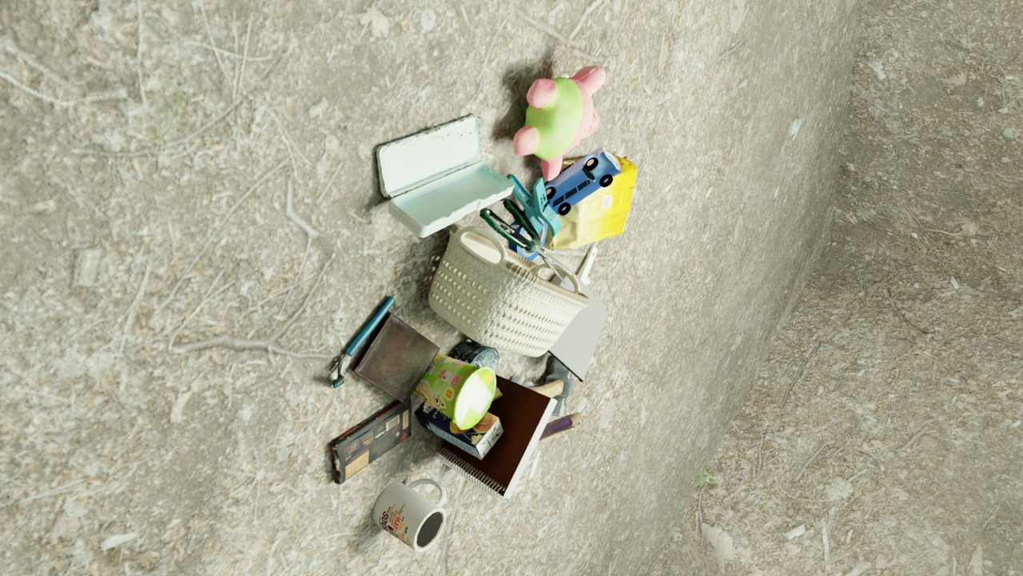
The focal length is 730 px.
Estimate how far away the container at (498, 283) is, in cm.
110.0
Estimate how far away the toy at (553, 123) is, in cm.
115.1
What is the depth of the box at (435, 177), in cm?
97.6
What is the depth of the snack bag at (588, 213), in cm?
134.3
